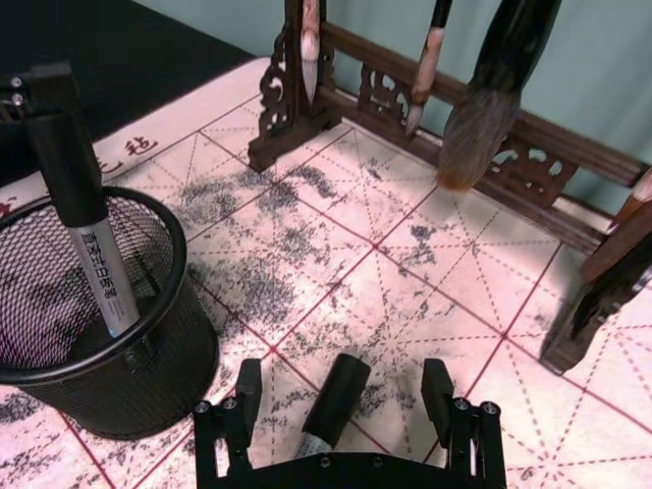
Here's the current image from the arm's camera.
From the look of it, the cap at pixel <336, 395> is 20.2 centimetres from the camera.
From the look of it, the spot at <226, 247> is 27.4 centimetres from the camera.
From the look of it, the spot at <556, 231> is 22.4 centimetres from the camera.
From the look of it, the spot at <616, 23> is 24.6 centimetres from the camera.
From the look of it, the spot at <593, 404> is 21.7 centimetres from the camera.
From the look of it, the spot at <284, 351> is 23.1 centimetres from the camera.
